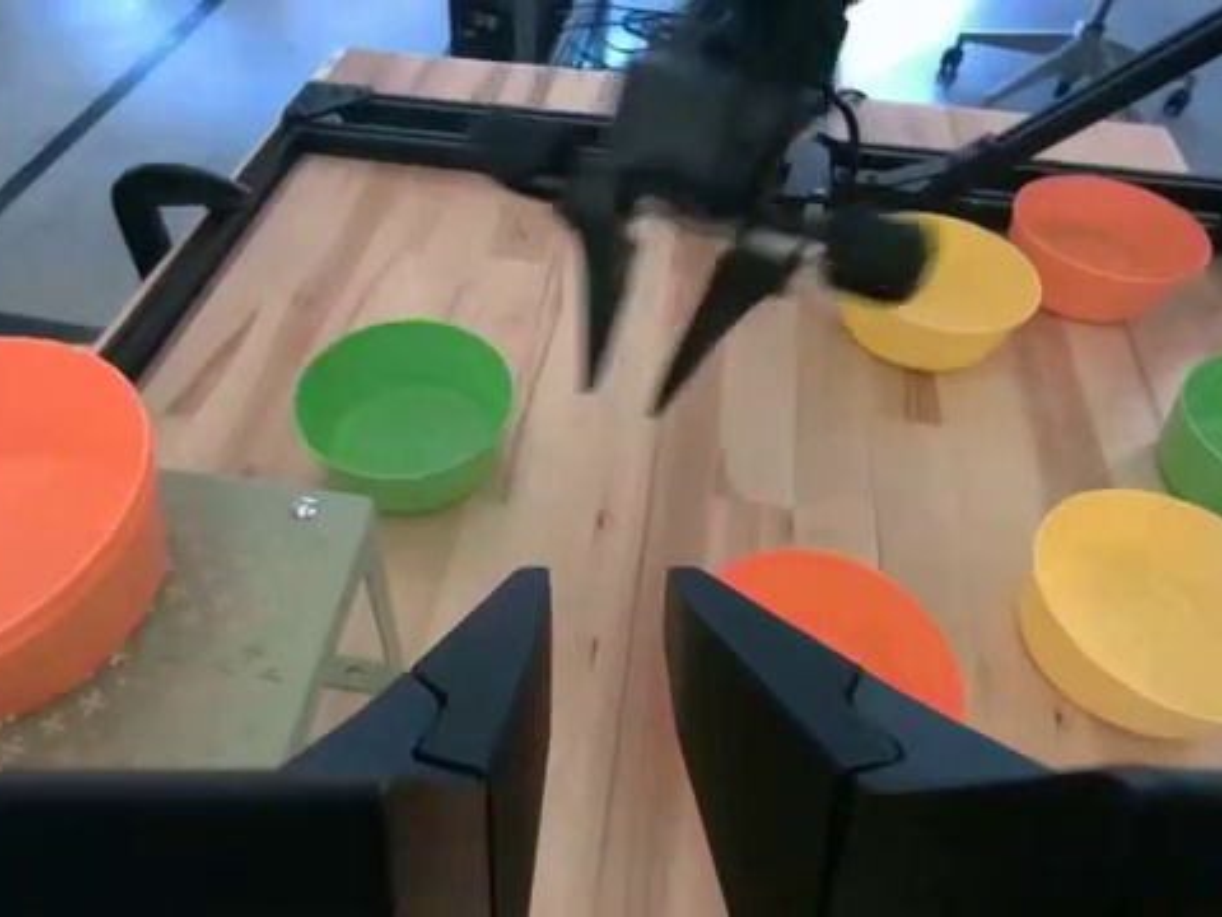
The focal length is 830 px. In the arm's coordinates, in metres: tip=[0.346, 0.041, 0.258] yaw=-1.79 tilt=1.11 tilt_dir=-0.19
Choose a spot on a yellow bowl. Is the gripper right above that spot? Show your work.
Yellow bowl: at (1174, 627)
Where the gripper would land: below the image
Gap right in the image ≈ 0.293 m
Gap up in the image ≈ 0.161 m
Image right, in the arm's axes = (cos(yaw), sin(yaw)) = (cos(-1.79), sin(-1.79)) = (-0.217, -0.976)
Image up, in the arm's axes = (-sin(yaw), cos(yaw)) = (0.976, -0.217)
Move = gap right * image right + gap up * image up = 0.293 * (-0.217, -0.976) + 0.161 * (0.976, -0.217) = (0.094, -0.321) m
New position = tip + move = (0.346, 0.041) + (0.094, -0.321) = (0.440, -0.280) m
Distance to move = sqrt(0.094^2 + (-0.321)^2) = 0.334 m
Lined up (within 0.02 m)? 0.334 >= 0.02, so no
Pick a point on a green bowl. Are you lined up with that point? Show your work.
Green bowl: at (406, 396)
Where the gripper would land: below the image
Gap right in the image ≈ -0.105 m
Gap up in the image ≈ 0.320 m
Image right, in the arm's axes = (cos(yaw), sin(yaw)) = (cos(-1.79), sin(-1.79)) = (-0.217, -0.976)
Image up, in the arm's axes = (-sin(yaw), cos(yaw)) = (0.976, -0.217)
Move = gap right * image right + gap up * image up = -0.105 * (-0.217, -0.976) + 0.320 * (0.976, -0.217) = (0.335, 0.033) m
New position = tip + move = (0.346, 0.041) + (0.335, 0.033) = (0.681, 0.074) m
Distance to move = sqrt(0.335^2 + 0.033^2) = 0.337 m
Lined up (within 0.02 m)? 0.337 >= 0.02, so no
